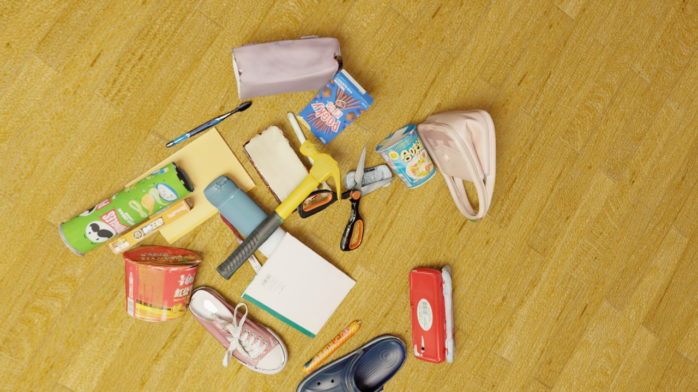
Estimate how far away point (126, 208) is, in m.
0.897
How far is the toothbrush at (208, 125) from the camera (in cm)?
99.8
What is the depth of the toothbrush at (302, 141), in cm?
103.6
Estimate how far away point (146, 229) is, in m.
0.926
